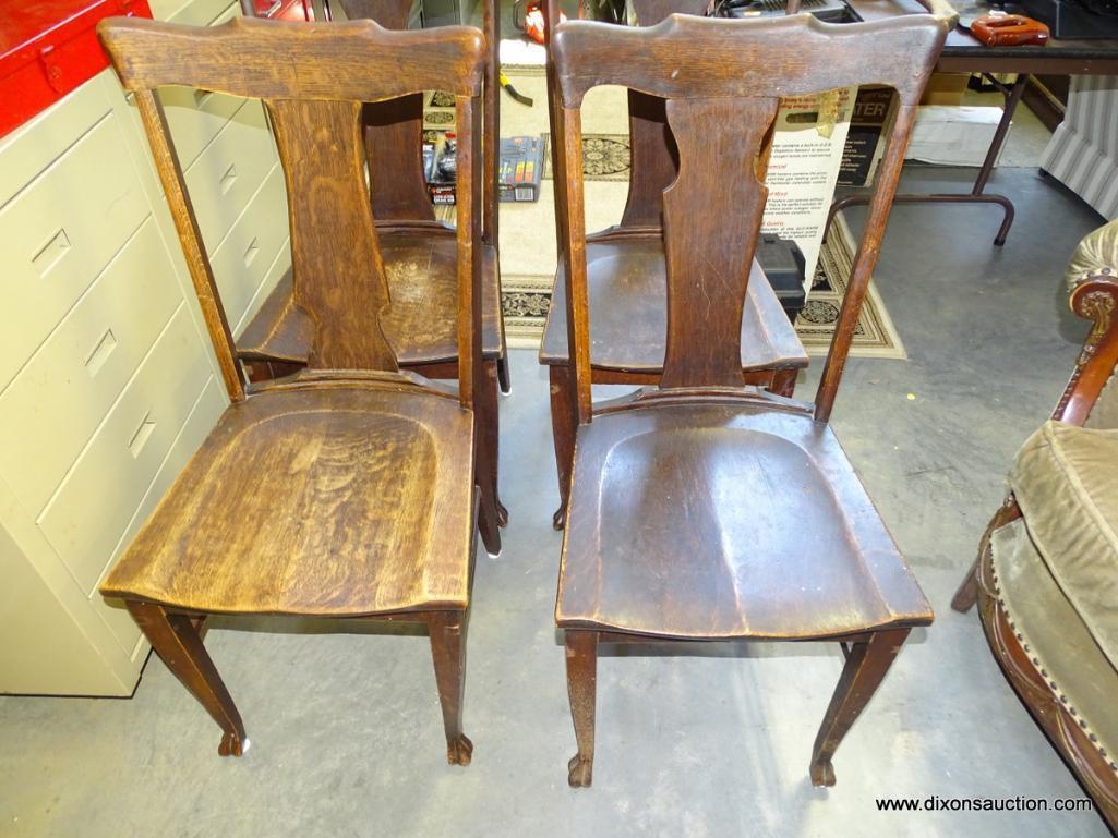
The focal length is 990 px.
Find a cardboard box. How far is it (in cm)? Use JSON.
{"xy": [952, 134], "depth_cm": 259.3}
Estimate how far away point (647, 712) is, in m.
1.462
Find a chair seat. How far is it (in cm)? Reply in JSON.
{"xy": [315, 510], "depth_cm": 124.5}
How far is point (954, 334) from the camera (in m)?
2.107
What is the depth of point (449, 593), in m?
1.153
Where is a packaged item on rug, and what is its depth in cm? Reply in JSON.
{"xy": [520, 169], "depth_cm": 253.0}
